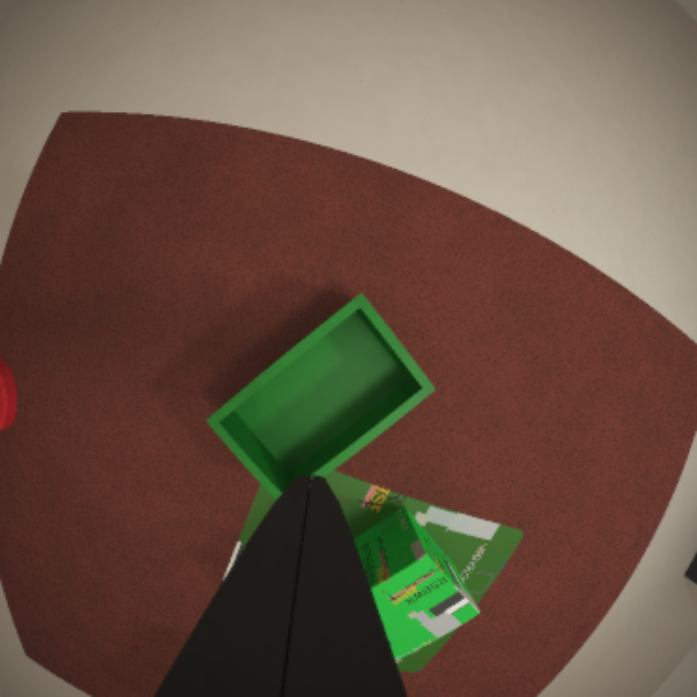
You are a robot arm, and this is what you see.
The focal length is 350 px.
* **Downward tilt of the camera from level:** 85°
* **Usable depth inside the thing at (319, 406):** 4.3 cm
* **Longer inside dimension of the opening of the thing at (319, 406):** 12.9 cm
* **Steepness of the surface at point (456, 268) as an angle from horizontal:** 0°
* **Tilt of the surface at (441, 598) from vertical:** 90°
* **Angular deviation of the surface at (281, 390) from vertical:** 90°
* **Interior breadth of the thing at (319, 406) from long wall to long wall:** 7.2 cm
